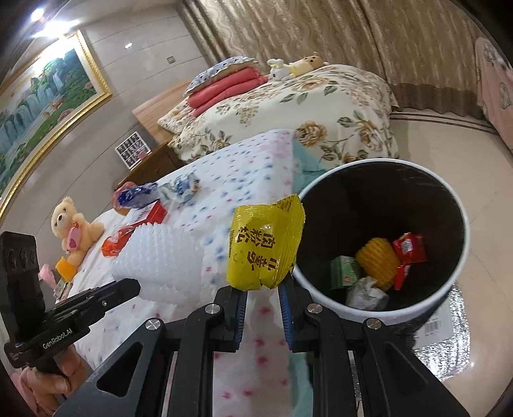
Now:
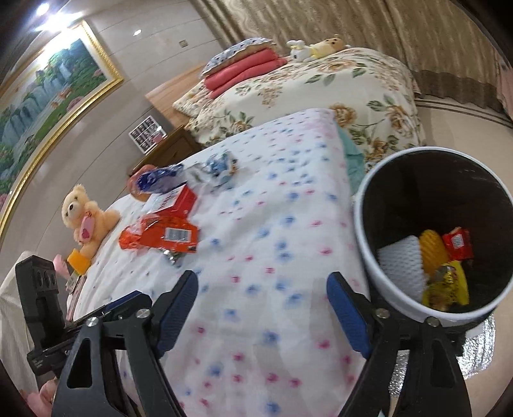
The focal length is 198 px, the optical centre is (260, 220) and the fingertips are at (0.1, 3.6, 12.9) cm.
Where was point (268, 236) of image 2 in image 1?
[212, 243]
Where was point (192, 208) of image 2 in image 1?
[162, 221]
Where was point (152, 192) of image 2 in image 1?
[131, 207]
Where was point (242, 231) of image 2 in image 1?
[194, 239]
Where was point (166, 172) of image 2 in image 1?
[142, 190]
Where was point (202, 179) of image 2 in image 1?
[169, 197]
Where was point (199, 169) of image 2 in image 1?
[167, 188]
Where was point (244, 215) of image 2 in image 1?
[196, 226]
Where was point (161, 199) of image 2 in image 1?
[138, 214]
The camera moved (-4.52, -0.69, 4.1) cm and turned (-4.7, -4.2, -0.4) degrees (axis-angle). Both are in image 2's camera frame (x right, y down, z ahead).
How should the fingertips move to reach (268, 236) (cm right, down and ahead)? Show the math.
Match in image 1: (212, 243)
Lens distortion: small
With the camera's turn undone = (212, 243) rotated by (4.7, 4.2, 0.4) degrees = (227, 226)
Shift in x = 227 − 268 = -41 px
Pixels from centre = 227 − 260 = -33 px
Depth = (focal length × move right − pixels from centre × move ahead) ÷ shift = (198 × (-4.52) − (-33) × 4.1) ÷ (-41) = (-894.96 − (-135.3)) ÷ (-41) = -759.66 ÷ (-41) = 18.5 cm
Right of the camera = (x − centre x) × depth ÷ focal length = (268 − 260) × 18.5 ÷ 198 = 0.7 cm
Down from the camera = (y − centre y) × depth ÷ focal length = (236 − 220) × 18.5 ÷ 198 = 1.5 cm
From the fingertips = (right, down, depth) − fingertips = (0.7, 1.5, 18.5) − (0.1, 3.6, 12.9) = (0.6, -2.1, 5.6) cm
Between the fingers? no
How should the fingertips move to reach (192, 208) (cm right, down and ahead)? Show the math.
Match in image 1: (162, 221)
Lens distortion: too large to triangulate
Depth by eye ≈ 28.5 cm
Right of the camera ≈ -10.3 cm
Down from the camera ≈ -1.8 cm
From the fingertips = (right, down, depth) − fingertips = (-10.3, -1.8, 28.5) − (0.1, 3.6, 12.9) = (-10.4, -5.4, 15.6) cm
Between the fingers? no
